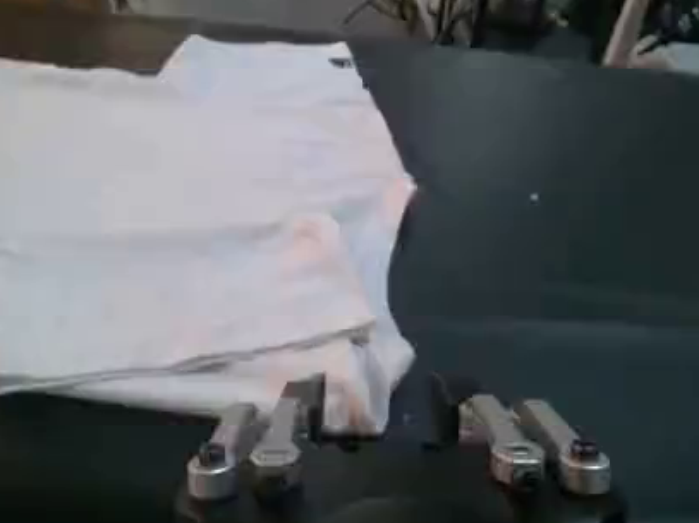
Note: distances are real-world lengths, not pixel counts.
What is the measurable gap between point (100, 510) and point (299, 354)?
0.102m

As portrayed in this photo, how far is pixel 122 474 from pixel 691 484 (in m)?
0.237

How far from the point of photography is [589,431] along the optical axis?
0.255 metres

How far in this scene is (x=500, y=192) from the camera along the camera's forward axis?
41.3 cm

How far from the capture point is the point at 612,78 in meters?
0.618

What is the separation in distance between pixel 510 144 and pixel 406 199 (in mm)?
144

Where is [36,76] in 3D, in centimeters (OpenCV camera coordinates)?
(-28.8, -17.1, 51.0)

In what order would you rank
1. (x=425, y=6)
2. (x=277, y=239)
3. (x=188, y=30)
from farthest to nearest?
(x=425, y=6), (x=188, y=30), (x=277, y=239)

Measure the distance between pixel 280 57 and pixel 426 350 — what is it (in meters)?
0.413

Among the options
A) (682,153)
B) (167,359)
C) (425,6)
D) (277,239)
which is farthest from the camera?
(425,6)

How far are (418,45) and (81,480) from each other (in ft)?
1.940

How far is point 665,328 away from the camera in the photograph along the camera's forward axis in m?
0.311

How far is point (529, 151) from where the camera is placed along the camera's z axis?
0.468 metres

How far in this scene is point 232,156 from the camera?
41.7 centimetres

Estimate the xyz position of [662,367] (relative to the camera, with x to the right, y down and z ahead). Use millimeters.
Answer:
(162, 55, 288)

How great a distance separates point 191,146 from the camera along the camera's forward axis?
428mm

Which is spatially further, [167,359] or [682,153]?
[682,153]

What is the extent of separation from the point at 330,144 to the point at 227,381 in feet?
0.803

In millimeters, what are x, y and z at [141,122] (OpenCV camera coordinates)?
(-169, -113, 453)

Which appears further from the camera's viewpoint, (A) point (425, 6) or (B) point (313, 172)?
(A) point (425, 6)

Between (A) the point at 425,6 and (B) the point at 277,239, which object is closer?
(B) the point at 277,239

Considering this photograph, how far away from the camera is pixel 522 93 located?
1.848 ft

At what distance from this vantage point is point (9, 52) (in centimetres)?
57.5
